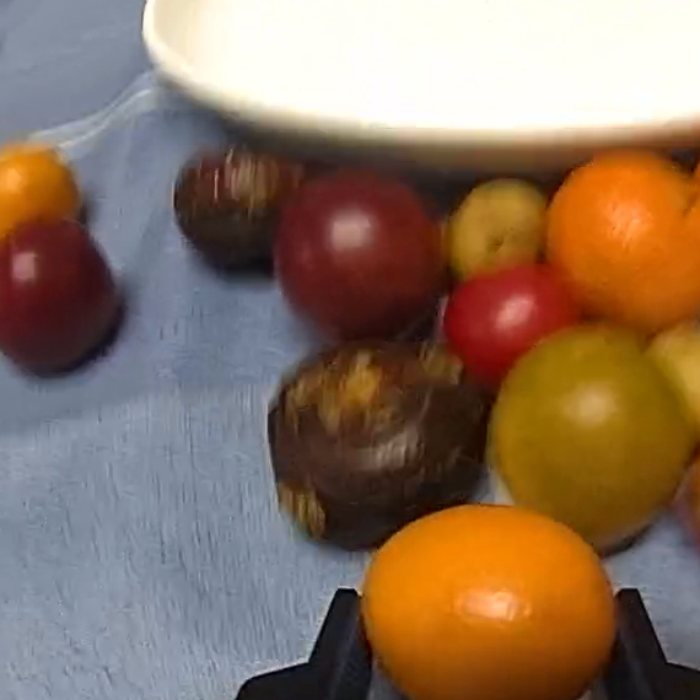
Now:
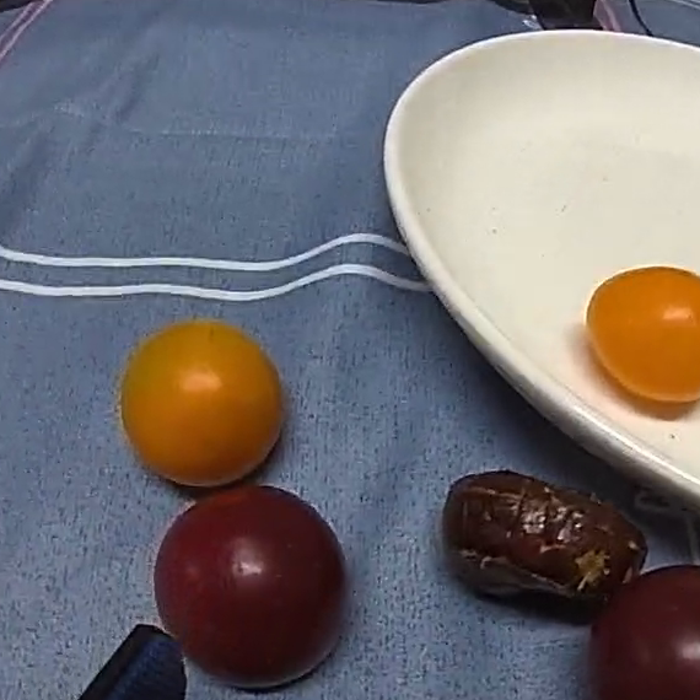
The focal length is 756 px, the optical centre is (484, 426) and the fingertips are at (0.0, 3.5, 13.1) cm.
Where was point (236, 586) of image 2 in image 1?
[19, 290]
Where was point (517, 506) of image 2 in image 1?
[215, 174]
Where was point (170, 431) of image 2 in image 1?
out of view
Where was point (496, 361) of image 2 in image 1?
[234, 115]
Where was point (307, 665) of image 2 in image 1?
[91, 342]
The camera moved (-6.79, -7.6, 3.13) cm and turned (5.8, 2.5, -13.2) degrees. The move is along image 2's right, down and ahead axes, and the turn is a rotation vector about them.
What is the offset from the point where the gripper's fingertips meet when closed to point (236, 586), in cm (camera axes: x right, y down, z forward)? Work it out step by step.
Match in image 1: (19, 290)
Lens distortion: too large to triangulate
Depth by eye ≈ 12.6 cm
Right of the camera ≈ -4.4 cm
Down from the camera ≈ 2.8 cm
From the fingertips = (right, down, depth) - fingertips = (-4.4, 2.8, 12.6) - (0.0, 3.5, 13.1) = (-4.4, -0.7, -0.5) cm
Between the fingers? maybe
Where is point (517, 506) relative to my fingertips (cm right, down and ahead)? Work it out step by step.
Match in image 1: (215, 174)
Lens distortion: too large to triangulate
Depth by eye ≈ 14.2 cm
Right of the camera = (x - centre x) · depth / focal length = (517 - 484) · 14.2 / 756 = 0.6 cm
Down from the camera = (y - centre y) · depth / focal length = (506 - 426) · 14.2 / 756 = 1.5 cm
From the fingertips = (right, down, depth) - fingertips = (0.6, 1.5, 14.2) - (0.0, 3.5, 13.1) = (0.6, -2.0, 1.1) cm
Between the fingers? no
